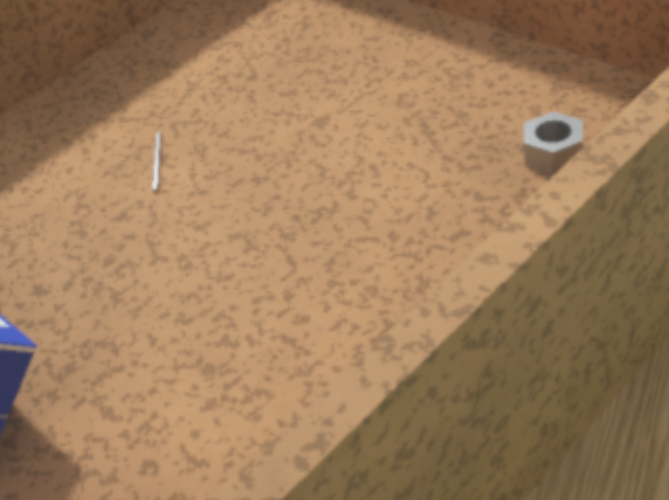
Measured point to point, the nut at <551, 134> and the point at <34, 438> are 274 mm apart.
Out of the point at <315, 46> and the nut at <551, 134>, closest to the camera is the nut at <551, 134>.
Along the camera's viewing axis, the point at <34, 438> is 383 mm out.
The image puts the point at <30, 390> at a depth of 403 mm.
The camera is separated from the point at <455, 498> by 287 mm.
